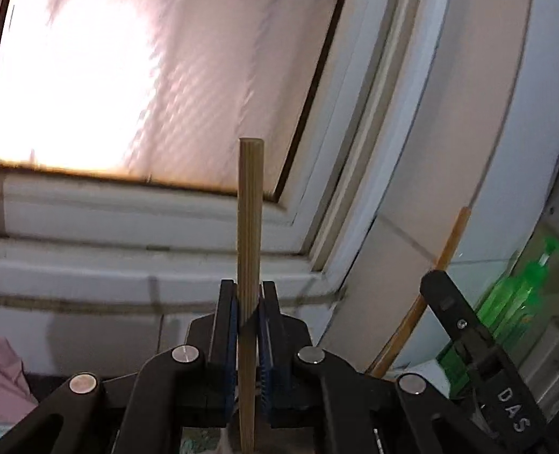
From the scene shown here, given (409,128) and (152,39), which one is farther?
(409,128)

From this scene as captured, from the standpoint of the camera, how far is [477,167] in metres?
0.24

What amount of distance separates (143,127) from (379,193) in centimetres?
24.6

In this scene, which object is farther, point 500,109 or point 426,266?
point 426,266

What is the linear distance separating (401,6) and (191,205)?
304 mm

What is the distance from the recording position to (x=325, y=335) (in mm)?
402

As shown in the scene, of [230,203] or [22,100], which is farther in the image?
[230,203]

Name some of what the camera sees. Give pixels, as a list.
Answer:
- ribbed wooden chopstick (251, 216)
- slanted orange-brown stick (454, 238)

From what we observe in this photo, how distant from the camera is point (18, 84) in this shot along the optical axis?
0.20 m

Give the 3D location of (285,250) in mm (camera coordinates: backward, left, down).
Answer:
(-397, -8, 28)

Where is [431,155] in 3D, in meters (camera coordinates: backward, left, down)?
(-0.288, -0.148, -0.066)

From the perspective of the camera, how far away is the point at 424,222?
11.52 inches

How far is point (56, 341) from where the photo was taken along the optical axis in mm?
237

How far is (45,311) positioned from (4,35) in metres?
0.25

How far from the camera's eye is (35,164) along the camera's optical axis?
24.8 cm

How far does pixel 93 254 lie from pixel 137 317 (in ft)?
0.23

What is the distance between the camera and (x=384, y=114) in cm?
30.8

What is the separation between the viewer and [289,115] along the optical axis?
1.127 ft
